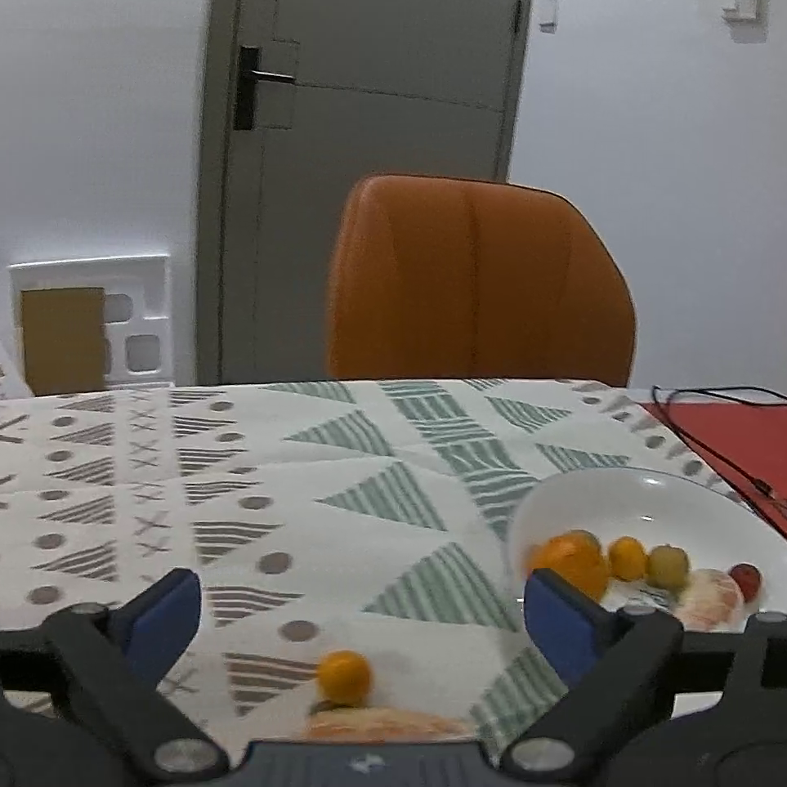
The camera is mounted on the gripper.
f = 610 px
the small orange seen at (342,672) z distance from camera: 244 mm.
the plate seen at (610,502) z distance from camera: 358 mm.
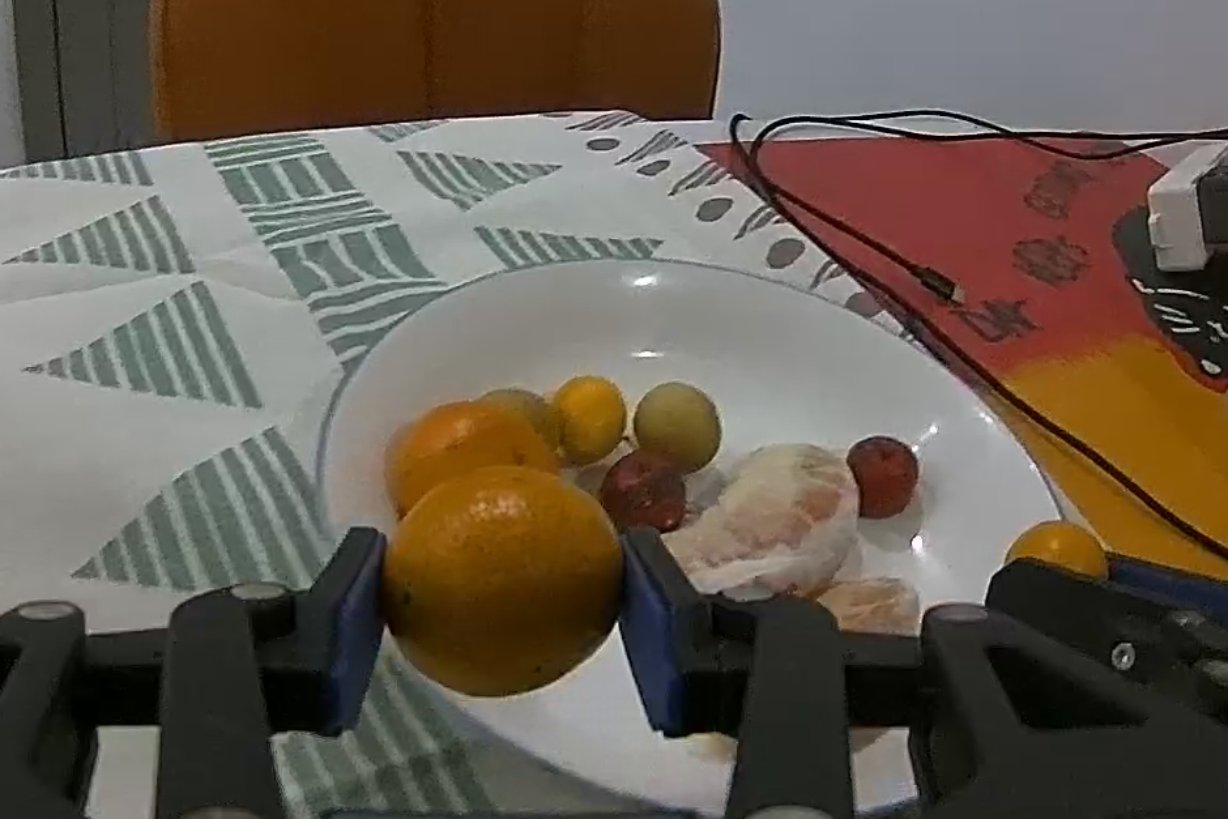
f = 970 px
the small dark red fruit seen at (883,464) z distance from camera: 271 mm.
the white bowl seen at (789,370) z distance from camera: 311 mm.
